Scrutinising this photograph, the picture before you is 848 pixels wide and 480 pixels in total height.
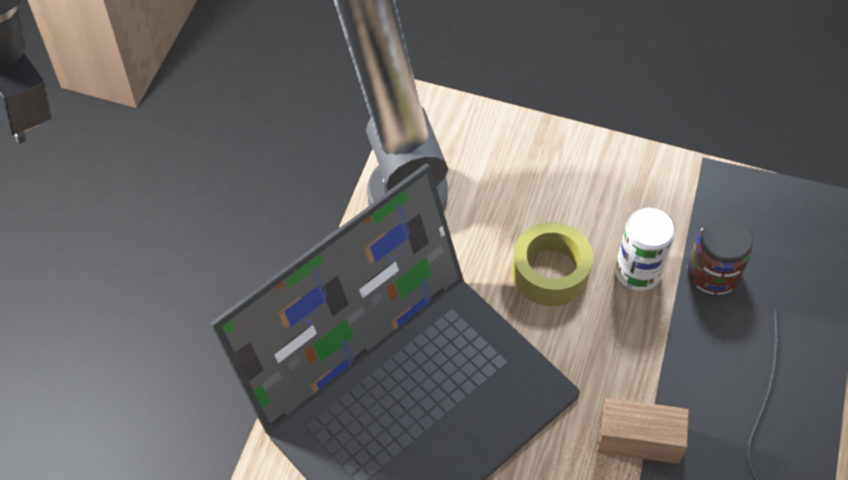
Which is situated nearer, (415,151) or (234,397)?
(415,151)

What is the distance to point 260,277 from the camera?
8.281 feet

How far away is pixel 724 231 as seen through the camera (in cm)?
174.3

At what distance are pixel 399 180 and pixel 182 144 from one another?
3.500ft

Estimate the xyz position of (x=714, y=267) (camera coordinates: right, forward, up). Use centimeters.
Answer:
(39.7, 174.1, -3.8)

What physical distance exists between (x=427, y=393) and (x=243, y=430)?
2.433 ft

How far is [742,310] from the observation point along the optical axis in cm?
178.9

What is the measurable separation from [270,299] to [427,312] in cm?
28.0

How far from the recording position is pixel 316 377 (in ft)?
5.54

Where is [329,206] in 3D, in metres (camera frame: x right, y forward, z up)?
(-0.194, 2.613, 0.069)

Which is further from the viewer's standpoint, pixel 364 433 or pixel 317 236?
pixel 317 236

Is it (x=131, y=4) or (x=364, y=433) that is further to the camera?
(x=131, y=4)

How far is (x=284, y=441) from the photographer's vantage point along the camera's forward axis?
5.482 feet

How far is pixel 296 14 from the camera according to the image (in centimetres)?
288.8

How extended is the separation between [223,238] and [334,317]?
960mm

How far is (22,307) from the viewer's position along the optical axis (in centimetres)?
248.7

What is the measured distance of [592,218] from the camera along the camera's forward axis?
187.0 centimetres

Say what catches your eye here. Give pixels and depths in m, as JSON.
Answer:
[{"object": "jar", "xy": [720, 255], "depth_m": 1.722}]
